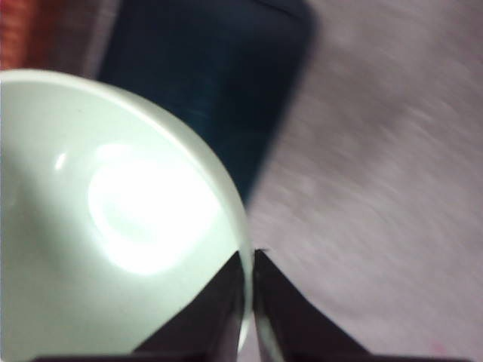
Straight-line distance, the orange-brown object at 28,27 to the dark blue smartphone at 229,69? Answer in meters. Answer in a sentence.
The direct distance between the orange-brown object at 28,27 and the dark blue smartphone at 229,69 works out to 0.155 metres.
